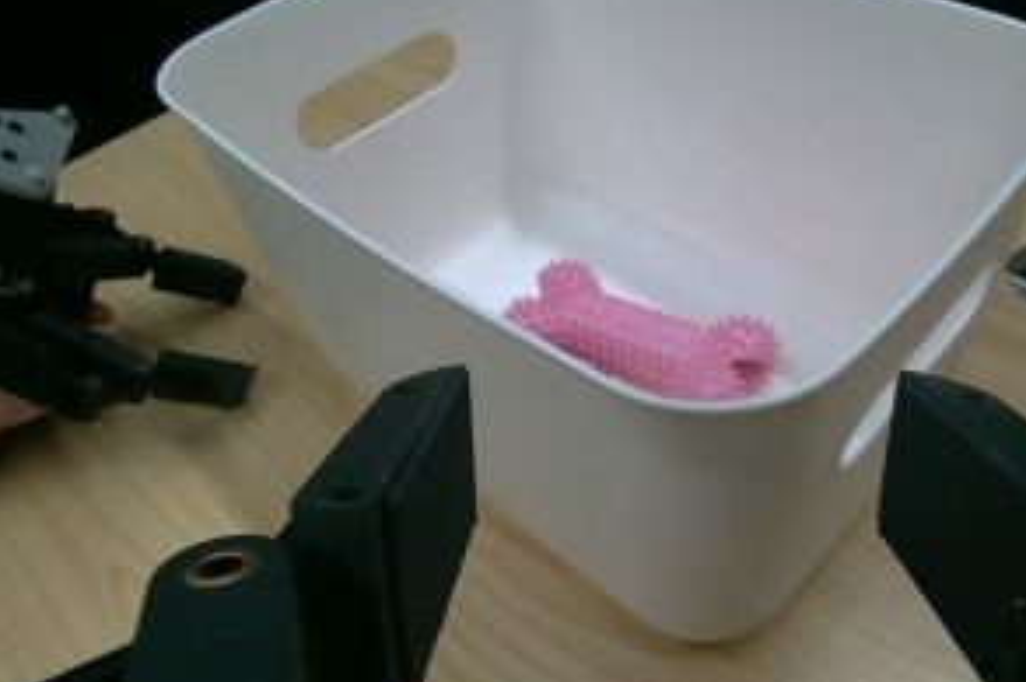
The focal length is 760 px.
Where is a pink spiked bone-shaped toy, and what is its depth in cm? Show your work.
Location: (649, 337)
Endpoints: (524, 297), (771, 376)
Size in the image = √((771 − 524)² + (376 − 297)²) = 259 px
Physical size ≈ 11.2 cm
Distance = focal length × physical size ÷ size in the image = 760 × 11.2 ÷ 259 = 32.9 cm
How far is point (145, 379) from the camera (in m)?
0.31
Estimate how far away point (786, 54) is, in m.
0.29
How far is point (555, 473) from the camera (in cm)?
20.8
